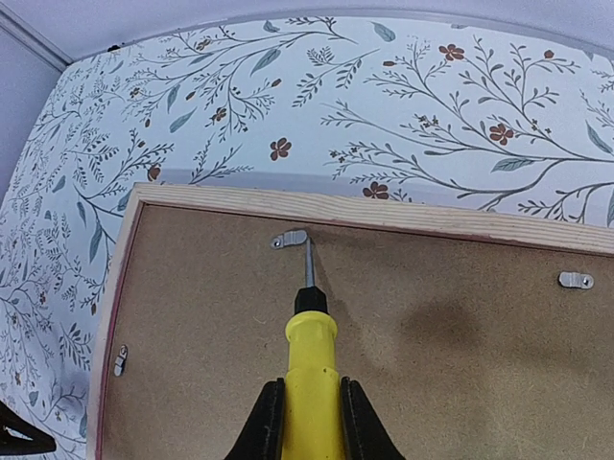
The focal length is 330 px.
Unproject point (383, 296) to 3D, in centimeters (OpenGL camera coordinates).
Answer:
(3.8, -3.4, -16.0)

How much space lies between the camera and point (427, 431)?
0.13 meters

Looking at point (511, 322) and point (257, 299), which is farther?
point (257, 299)

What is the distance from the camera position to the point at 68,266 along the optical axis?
263mm

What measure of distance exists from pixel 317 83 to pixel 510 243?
6.70 inches

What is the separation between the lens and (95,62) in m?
0.38

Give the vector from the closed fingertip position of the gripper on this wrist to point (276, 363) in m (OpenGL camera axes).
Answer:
(-0.019, -0.021, -0.073)

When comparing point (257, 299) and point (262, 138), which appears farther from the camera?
point (262, 138)

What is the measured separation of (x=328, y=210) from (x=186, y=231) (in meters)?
0.10

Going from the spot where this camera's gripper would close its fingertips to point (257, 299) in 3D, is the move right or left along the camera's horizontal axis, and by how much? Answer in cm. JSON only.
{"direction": "left", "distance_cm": 3.0}

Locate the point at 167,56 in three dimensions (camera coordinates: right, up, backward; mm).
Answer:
(-156, 190, -304)

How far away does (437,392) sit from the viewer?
137 millimetres

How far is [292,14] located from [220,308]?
0.853 ft

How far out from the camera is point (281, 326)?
17.2cm

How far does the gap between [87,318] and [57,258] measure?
0.305 feet

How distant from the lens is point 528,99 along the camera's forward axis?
17.3 centimetres

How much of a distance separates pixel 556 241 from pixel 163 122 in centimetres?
30.9

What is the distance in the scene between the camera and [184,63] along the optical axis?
0.29m

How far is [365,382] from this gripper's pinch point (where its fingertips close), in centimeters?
6.7

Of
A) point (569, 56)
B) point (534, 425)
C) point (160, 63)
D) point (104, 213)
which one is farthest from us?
point (160, 63)

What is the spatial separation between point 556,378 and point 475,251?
0.08 meters

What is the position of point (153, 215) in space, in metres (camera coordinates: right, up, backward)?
(-0.114, 0.010, -0.224)

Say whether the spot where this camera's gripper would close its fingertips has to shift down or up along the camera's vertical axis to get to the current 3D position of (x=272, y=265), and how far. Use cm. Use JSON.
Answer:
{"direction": "up", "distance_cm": 3.1}

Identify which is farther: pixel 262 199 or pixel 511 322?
pixel 262 199

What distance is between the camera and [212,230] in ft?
0.67

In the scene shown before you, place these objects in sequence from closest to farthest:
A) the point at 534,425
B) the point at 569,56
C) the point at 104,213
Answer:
the point at 534,425 → the point at 569,56 → the point at 104,213

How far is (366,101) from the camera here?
20.9 centimetres
